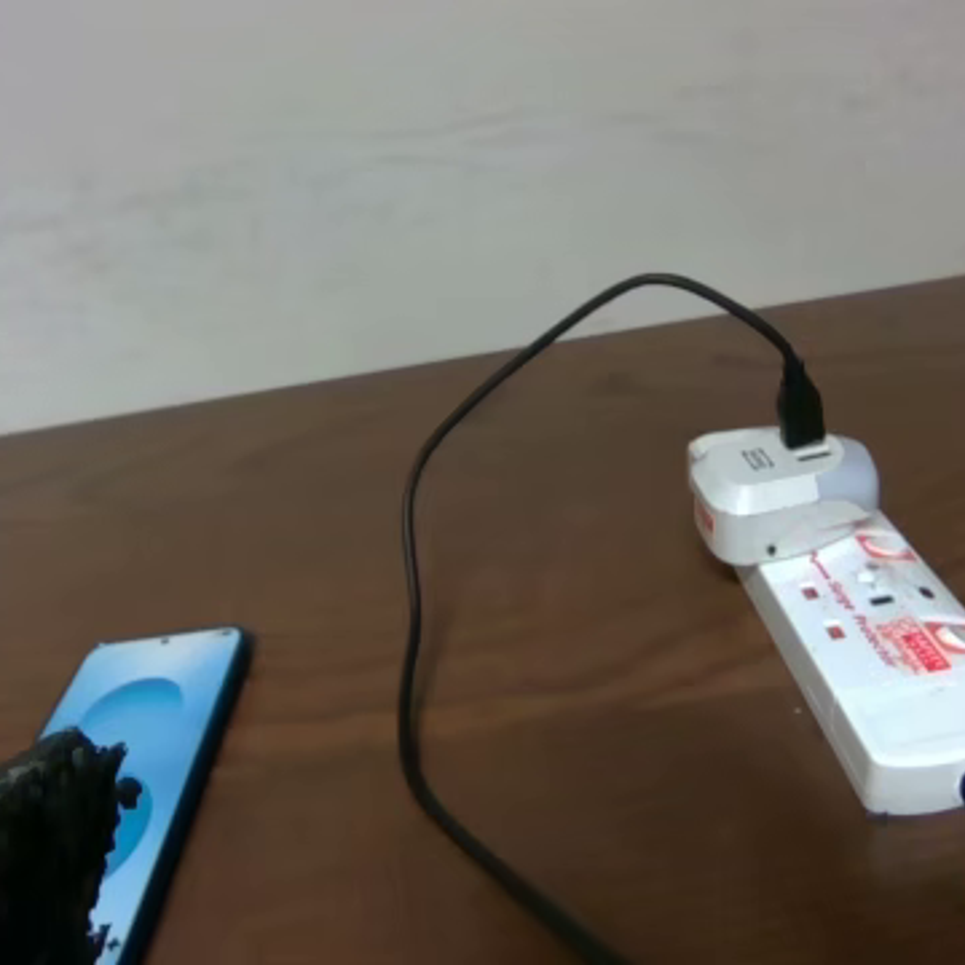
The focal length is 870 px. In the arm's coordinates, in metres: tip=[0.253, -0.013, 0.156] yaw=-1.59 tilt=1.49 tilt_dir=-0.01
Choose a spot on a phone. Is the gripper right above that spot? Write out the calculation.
Phone: pixel (151, 698)
Spot straight below the gripper: below the image
Error right in the image ≈ -0.165 m
Error up in the image ≈ 0.188 m
Image right, in the arm's axes = (cos(yaw), sin(yaw)) = (cos(-1.59), sin(-1.59)) = (-0.019, -1.000)
Image up, in the arm's axes = (-sin(yaw), cos(yaw)) = (1.000, -0.019)
Move = error right · image right + error up · image up = -0.165 · (-0.019, -1.000) + 0.188 · (1.000, -0.019) = (0.191, 0.161) m
Goal = tip + move = (0.253, -0.013) + (0.191, 0.161) = (0.444, 0.148) m
Distance to move = √(0.191² + 0.161²) = 0.250 m
Lined up (within 0.02 m)? 0.250 ≥ 0.02, so no
